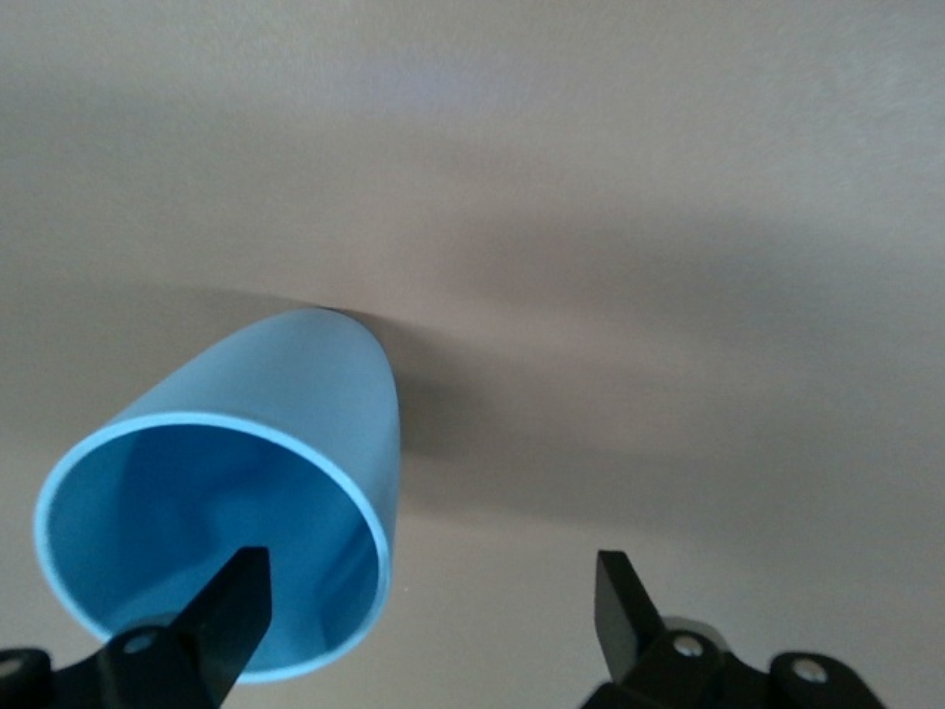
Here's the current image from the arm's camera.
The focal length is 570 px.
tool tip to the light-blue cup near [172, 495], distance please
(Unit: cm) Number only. 8.3
